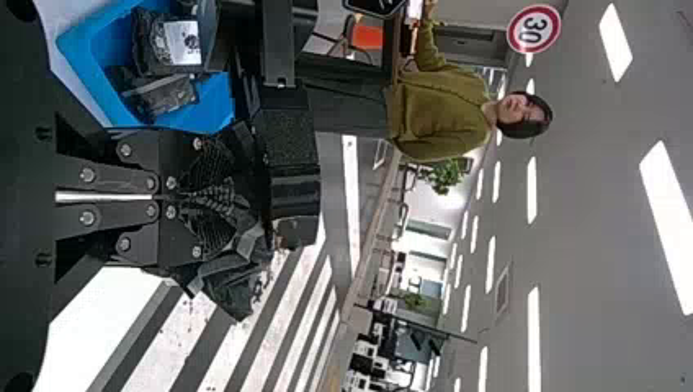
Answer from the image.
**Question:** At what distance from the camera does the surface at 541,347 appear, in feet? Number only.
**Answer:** 13.2

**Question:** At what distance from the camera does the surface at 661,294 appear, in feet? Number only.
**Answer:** 7.7

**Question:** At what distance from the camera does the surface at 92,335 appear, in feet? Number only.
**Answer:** 1.7

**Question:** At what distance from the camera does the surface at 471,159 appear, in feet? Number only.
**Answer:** 30.7

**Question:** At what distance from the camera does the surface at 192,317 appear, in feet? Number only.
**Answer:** 6.7

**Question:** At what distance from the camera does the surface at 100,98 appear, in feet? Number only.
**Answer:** 1.3

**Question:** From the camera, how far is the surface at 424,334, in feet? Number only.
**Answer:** 21.9

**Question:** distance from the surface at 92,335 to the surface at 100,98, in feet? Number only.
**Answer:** 1.1

